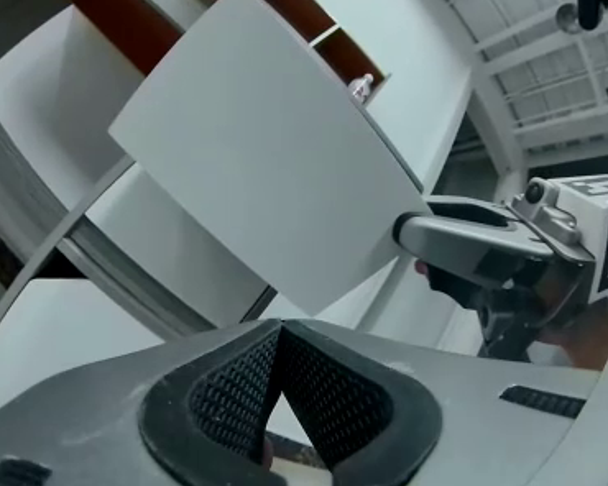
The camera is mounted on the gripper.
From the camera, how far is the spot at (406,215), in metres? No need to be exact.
0.16

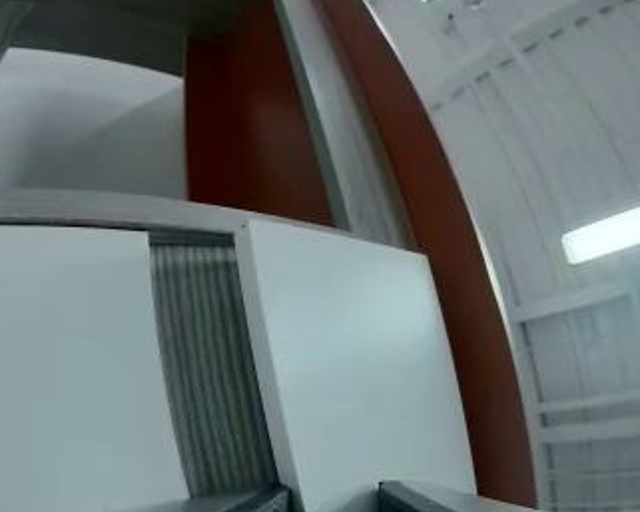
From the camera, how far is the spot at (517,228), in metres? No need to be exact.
2.05

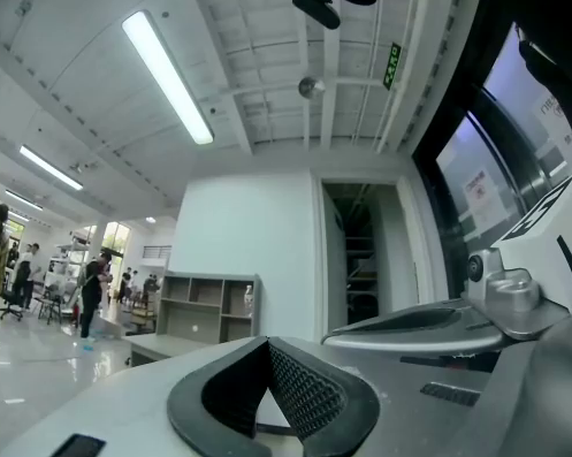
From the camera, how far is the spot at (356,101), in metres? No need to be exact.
1.50

